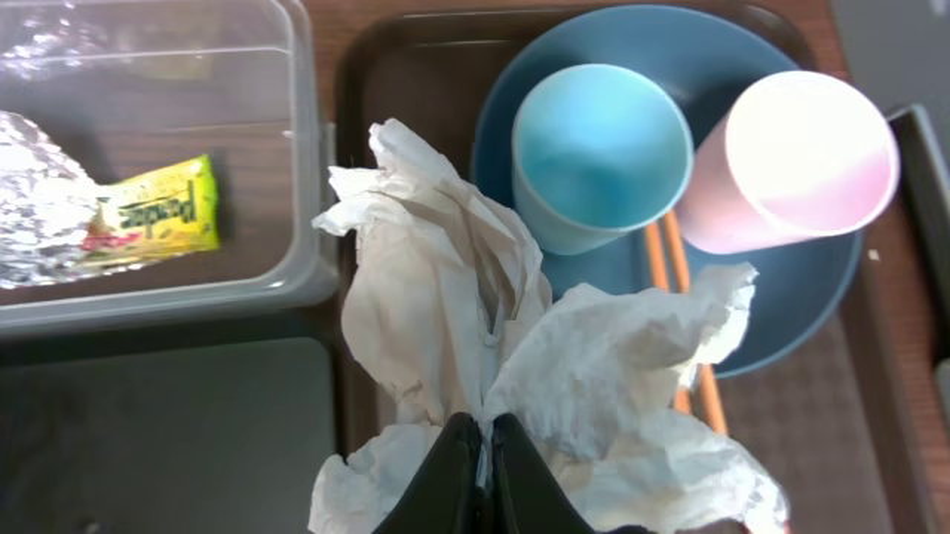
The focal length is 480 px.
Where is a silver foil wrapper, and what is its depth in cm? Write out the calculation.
Location: (48, 187)
Endpoints: (48, 137), (48, 284)
Apparent size = 284 - 137 = 147 px
Actual size ≈ 8.0 cm
Depth = focal length · actual size / apparent size = 480 · 8.0 / 147 = 26.1 cm
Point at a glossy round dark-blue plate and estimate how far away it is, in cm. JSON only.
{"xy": [685, 46], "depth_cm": 27.8}
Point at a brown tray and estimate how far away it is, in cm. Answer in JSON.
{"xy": [817, 413], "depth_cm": 27.2}
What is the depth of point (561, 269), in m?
0.278
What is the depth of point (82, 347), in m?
0.253
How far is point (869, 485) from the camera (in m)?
0.265
